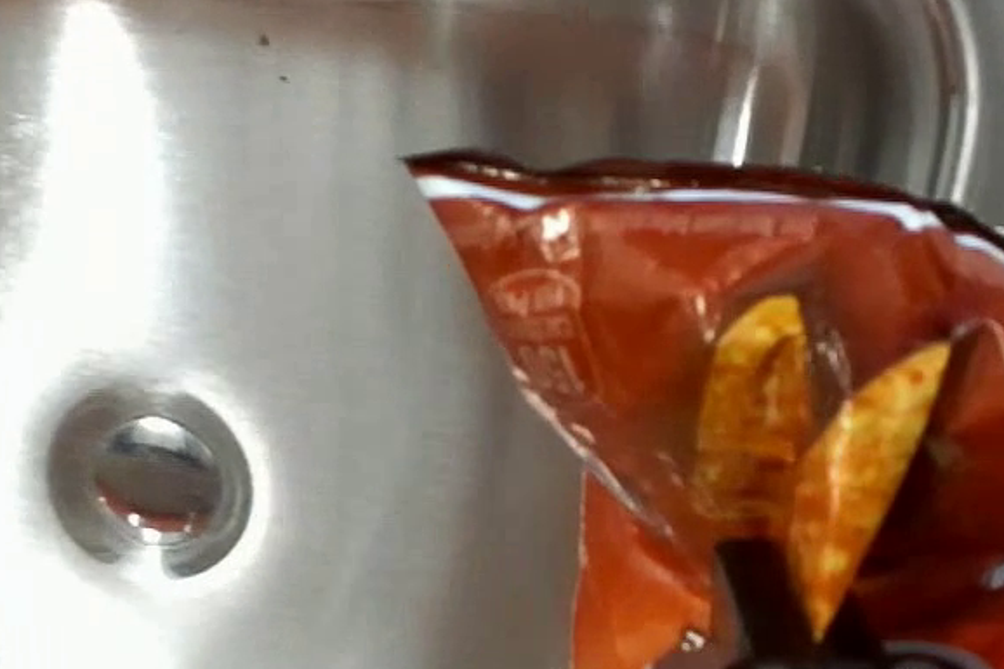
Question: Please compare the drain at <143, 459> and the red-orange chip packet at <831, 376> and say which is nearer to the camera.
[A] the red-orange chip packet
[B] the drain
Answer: [A] the red-orange chip packet

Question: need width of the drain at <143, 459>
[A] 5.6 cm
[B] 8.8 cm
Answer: [A] 5.6 cm

